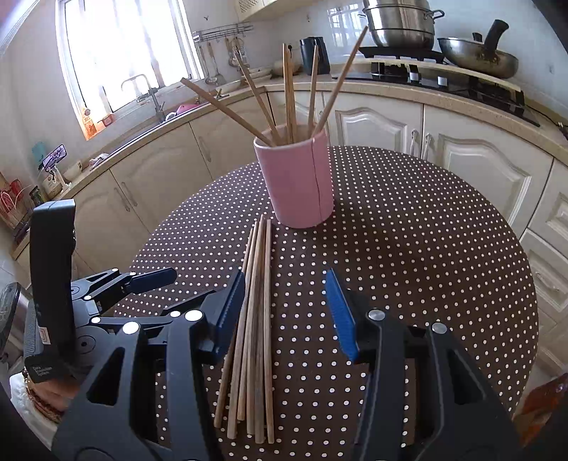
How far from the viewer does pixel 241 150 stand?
42.68 inches

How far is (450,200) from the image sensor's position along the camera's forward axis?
0.810 feet

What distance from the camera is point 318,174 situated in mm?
231

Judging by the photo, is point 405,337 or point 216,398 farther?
point 216,398

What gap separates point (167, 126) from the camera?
31.68 inches

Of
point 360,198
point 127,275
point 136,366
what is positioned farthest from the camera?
point 360,198

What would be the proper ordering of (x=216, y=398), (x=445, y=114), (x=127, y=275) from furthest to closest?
(x=445, y=114) → (x=127, y=275) → (x=216, y=398)

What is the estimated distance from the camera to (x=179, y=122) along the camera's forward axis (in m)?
0.831

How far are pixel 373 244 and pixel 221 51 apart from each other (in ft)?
5.456

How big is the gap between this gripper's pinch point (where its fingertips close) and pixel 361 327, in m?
0.064

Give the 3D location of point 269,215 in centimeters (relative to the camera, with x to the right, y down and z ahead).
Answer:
(-2.1, -0.5, 30.6)

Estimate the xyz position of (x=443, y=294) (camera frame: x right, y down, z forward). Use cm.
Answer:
(15.3, 7.3, 16.0)

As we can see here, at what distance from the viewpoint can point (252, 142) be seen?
1.097 metres

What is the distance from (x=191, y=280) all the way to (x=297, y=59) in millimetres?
1755

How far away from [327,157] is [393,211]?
0.112 metres

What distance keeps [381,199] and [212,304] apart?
26.5 centimetres

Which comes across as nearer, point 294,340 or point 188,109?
point 294,340

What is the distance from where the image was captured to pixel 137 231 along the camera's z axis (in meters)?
0.914

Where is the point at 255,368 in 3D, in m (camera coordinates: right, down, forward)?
(-0.025, 0.125, 0.151)

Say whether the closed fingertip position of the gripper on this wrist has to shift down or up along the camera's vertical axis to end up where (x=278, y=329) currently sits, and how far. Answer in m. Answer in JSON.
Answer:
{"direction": "down", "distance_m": 0.064}

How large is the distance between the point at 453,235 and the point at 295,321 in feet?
0.679

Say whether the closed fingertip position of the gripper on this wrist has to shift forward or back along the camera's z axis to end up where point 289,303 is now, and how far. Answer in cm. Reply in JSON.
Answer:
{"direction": "forward", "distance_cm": 7.0}

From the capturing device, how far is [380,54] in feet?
1.869

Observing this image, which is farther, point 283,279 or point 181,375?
point 283,279

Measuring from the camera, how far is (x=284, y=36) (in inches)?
50.65

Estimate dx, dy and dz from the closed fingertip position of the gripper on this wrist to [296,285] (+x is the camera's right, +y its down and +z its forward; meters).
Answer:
(0.010, 0.030, 0.084)

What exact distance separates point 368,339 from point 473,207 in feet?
0.950
